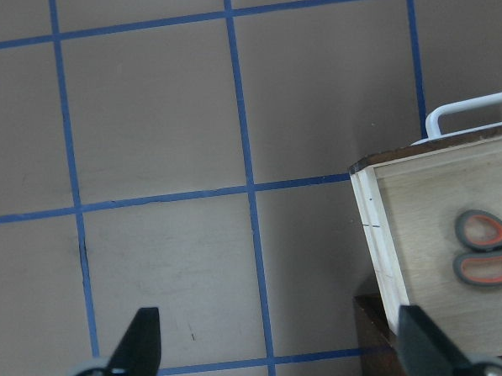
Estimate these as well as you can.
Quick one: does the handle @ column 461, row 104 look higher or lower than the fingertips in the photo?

Higher.

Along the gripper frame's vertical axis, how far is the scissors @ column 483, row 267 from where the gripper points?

Down by 64 millimeters.

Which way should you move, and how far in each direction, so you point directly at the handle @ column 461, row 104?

Right by 204 millimeters, up by 104 millimeters.

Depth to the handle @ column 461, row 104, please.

391 millimeters.

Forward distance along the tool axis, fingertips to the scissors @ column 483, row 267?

238 millimeters.

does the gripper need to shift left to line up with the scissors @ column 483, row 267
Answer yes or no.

No.

